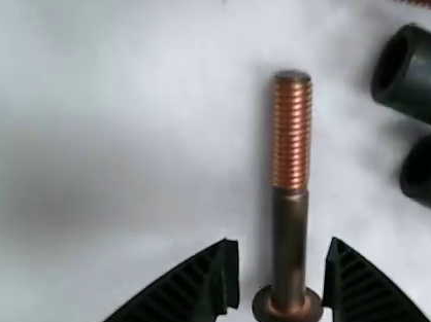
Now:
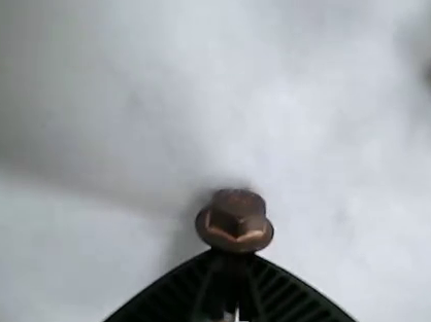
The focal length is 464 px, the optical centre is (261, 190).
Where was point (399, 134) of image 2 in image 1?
[391, 228]
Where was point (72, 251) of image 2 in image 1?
out of view
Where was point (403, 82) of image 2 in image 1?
[377, 189]
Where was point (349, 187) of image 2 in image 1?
hidden
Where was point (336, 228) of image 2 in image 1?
hidden
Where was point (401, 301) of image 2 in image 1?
out of view
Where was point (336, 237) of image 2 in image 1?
out of view
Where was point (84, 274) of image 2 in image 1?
out of view
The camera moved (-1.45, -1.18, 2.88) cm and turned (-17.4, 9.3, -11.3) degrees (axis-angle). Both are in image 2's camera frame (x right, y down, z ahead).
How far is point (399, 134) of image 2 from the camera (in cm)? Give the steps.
Same point in image 1: (391, 228)
Lens distortion: small
Without the rotation = (391, 228) rotated by (17.4, -9.3, 11.3) degrees = (318, 104)
Shift in x = 318 - 399 = -81 px
Pixels from centre = 318 - 261 = 57 px
Depth = (focal length · move right - pixels from centre · move ahead) / shift = (464 · (-1.45) - 57 · 2.88) / (-81) = (-672.8 - 164.16) / (-81) = -836.96 / (-81) = 10.3 cm
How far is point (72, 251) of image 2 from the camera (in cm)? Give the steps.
Same point in image 1: out of view, so can't triangulate
Depth ≈ 12.8 cm
